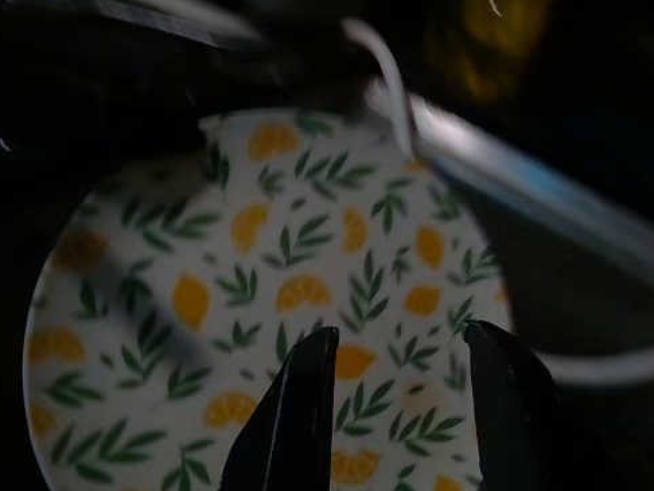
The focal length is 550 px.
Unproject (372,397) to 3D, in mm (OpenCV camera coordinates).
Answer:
(21, 71, 251)

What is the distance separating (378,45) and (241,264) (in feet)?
0.67

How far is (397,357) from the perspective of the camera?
259 mm

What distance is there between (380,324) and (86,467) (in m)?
0.14

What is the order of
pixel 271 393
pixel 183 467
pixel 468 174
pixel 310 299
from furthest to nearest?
pixel 468 174
pixel 310 299
pixel 183 467
pixel 271 393

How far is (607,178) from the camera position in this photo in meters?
0.35

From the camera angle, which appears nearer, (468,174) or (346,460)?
(346,460)

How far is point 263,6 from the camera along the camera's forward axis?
39.7 centimetres

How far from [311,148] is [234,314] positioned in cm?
9.7

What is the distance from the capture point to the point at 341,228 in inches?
10.93

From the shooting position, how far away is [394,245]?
0.28 metres

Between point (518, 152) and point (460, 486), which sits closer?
point (460, 486)

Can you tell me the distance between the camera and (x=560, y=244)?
330 mm

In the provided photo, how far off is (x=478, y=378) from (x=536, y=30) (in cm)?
32.4

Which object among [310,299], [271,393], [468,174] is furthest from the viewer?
[468,174]

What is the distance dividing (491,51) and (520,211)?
113 millimetres

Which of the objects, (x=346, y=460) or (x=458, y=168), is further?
(x=458, y=168)

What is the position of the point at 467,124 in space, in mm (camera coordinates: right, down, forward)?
(96, -83, 366)

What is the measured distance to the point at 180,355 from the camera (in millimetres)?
236

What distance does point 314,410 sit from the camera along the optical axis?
0.262ft

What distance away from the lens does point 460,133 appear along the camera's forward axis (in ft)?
1.19

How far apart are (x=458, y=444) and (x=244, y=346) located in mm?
108

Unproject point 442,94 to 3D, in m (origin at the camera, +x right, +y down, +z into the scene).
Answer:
(0.081, -0.106, 0.377)
